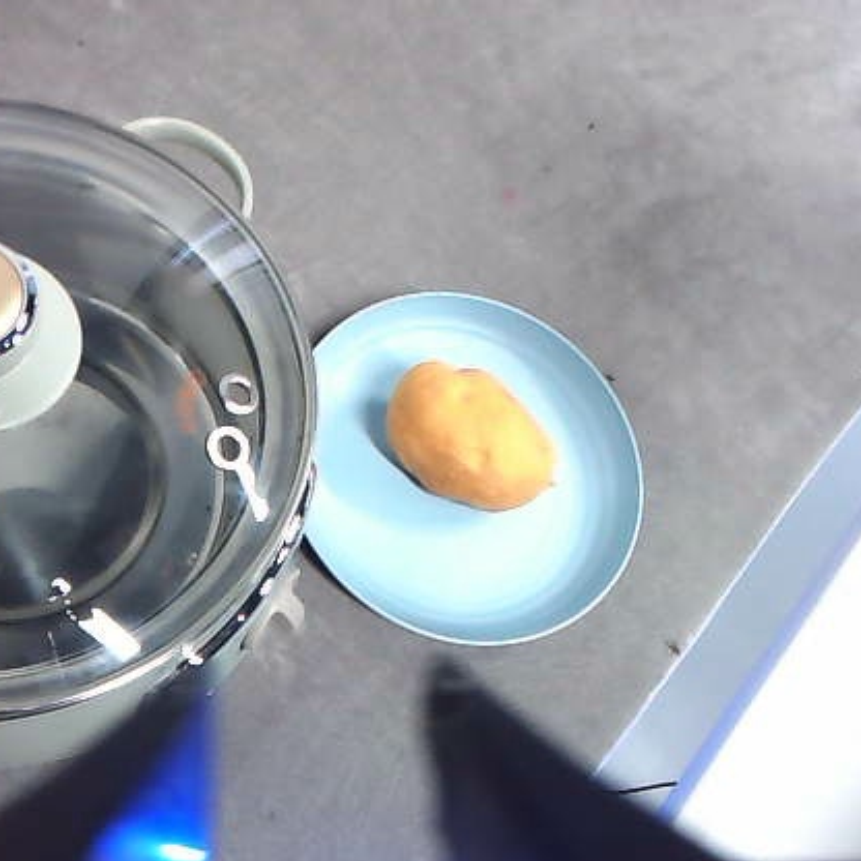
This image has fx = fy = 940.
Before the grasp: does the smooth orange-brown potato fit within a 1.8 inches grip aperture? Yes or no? no
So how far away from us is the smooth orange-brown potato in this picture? 18.1 inches
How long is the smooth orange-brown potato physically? 3.5 inches
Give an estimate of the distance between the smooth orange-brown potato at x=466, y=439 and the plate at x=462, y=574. 3.0 inches
